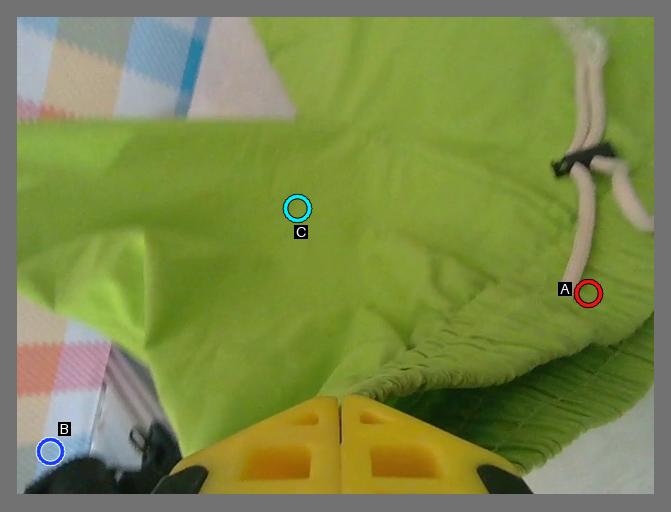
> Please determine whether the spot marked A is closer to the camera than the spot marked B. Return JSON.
{"result": true}
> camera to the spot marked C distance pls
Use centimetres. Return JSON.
{"result_cm": 33}
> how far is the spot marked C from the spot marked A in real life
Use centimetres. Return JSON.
{"result_cm": 20}
